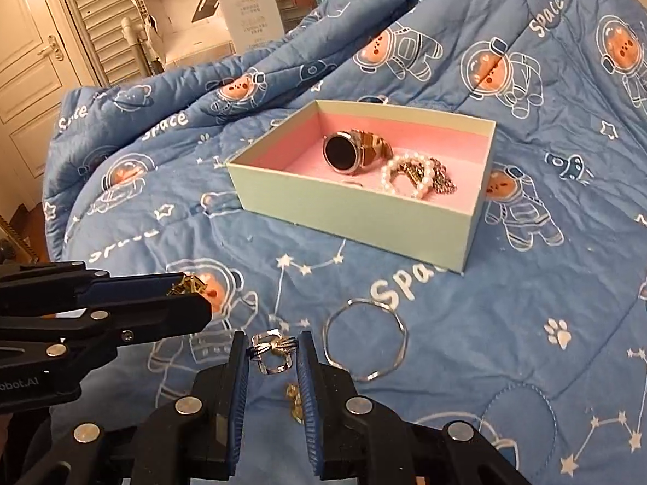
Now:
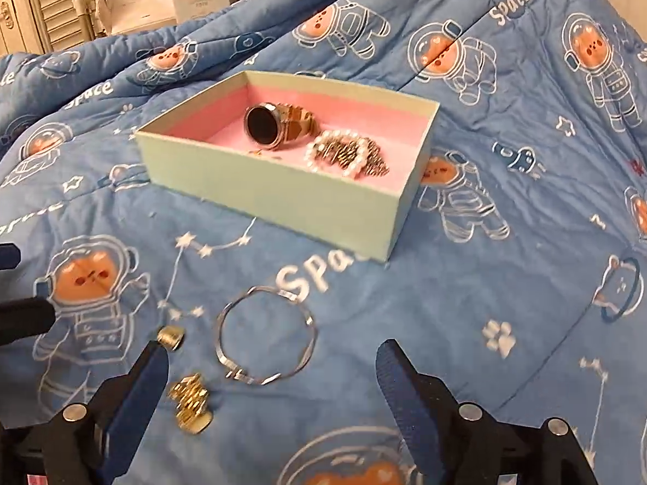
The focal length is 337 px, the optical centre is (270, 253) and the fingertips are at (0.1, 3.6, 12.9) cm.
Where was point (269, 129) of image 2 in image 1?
[347, 156]
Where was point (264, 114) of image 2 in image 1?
[343, 143]
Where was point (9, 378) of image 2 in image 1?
[120, 390]
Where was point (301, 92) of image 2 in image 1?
[371, 119]
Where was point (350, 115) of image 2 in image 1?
[417, 138]
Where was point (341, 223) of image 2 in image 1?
[421, 240]
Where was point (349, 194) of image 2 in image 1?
[427, 214]
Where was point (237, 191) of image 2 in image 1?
[325, 215]
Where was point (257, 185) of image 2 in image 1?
[343, 209]
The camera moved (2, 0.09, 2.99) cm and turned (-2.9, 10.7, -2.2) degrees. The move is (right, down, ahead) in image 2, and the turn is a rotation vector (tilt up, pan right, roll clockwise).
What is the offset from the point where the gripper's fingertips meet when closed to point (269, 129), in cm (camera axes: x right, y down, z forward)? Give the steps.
Same point in image 1: (347, 156)
Lens distortion: too large to triangulate
Estimated depth ~ 26.9 cm
Right of the camera ~ -0.1 cm
Down from the camera ~ -10.4 cm
Offset = (right, down, depth) - fingertips = (-0.1, -10.4, 26.9) - (0.1, 3.6, 12.9) = (-0.2, -14.0, 14.0) cm
Would the fingertips close on that exact spot? no
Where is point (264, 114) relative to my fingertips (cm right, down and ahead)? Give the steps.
Same point in image 1: (343, 143)
Lens distortion: too large to triangulate
Estimated depth ~ 26.5 cm
Right of the camera ~ -0.5 cm
Down from the camera ~ -11.7 cm
Offset = (right, down, depth) - fingertips = (-0.5, -11.7, 26.5) - (0.1, 3.6, 12.9) = (-0.6, -15.3, 13.6) cm
Would the fingertips close on that exact spot? no
